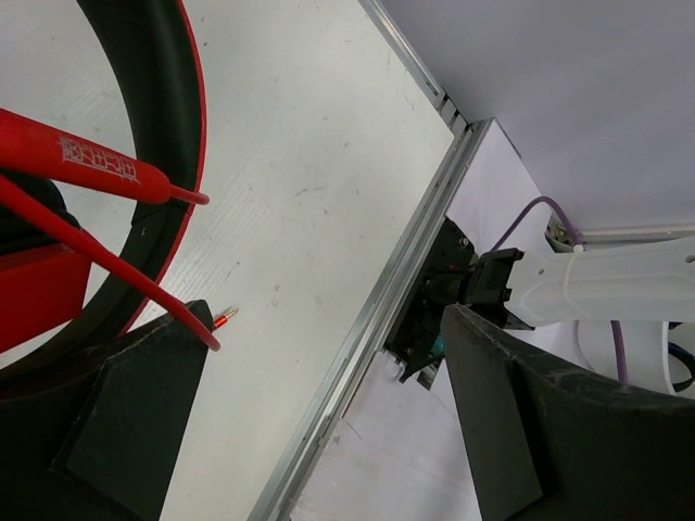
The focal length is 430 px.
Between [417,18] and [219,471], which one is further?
[417,18]

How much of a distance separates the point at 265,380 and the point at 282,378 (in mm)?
19

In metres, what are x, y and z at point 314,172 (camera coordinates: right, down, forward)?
(-0.027, -0.099, 0.458)

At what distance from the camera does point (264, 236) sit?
1.387 feet

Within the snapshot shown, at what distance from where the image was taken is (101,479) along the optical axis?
8.6 centimetres

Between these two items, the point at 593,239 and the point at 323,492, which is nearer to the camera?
the point at 323,492

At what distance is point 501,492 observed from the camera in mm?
96

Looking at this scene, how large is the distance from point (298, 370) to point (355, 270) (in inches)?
5.10

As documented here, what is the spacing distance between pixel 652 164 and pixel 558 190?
145 mm

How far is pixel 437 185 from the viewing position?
58.7 cm

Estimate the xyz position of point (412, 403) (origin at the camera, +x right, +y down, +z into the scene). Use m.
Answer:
(0.094, 0.179, 0.549)

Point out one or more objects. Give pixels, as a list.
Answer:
- thin red cord [98, 256]
- headband [163, 163]

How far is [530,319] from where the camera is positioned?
0.422 metres

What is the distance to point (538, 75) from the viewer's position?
55.6 cm

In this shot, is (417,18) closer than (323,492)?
No

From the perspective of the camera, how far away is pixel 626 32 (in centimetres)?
46.6

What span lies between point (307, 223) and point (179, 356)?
335 mm

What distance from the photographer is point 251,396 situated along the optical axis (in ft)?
1.362
